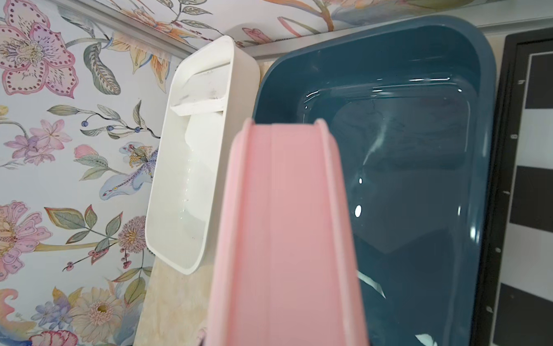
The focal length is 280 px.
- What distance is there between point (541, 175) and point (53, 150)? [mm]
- Looks like 760mm.
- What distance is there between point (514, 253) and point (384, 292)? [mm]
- Looks like 117mm.
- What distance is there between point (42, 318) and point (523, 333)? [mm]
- Looks like 846mm.
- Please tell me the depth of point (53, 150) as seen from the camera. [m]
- That's 0.593m.
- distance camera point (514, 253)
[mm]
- The camera is 171mm from point (514, 253).
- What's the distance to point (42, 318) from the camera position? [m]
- It's roughly 0.654m from the lens.
